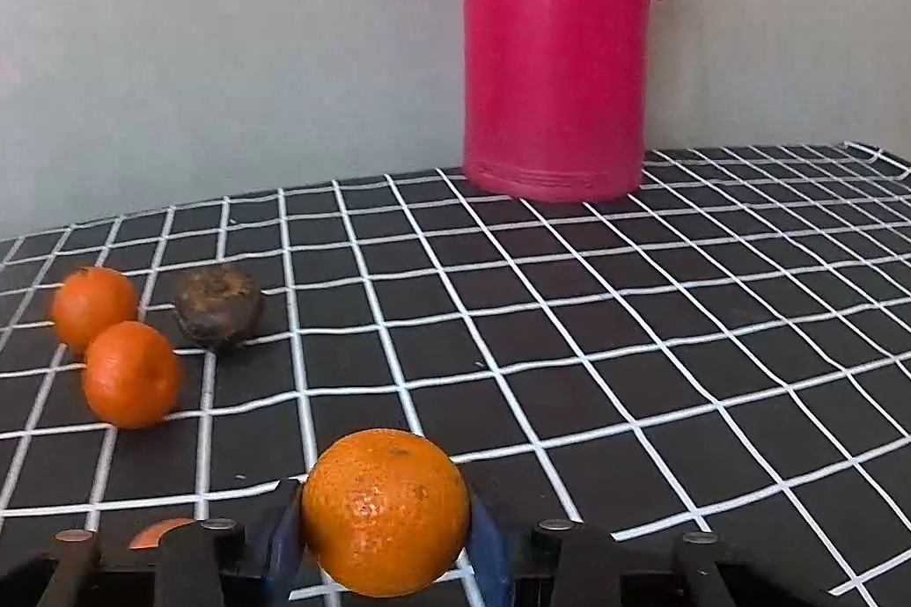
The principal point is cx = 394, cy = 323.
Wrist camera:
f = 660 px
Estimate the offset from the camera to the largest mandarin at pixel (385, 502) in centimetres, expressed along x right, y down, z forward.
(-0.1, 3.1, 12.2)
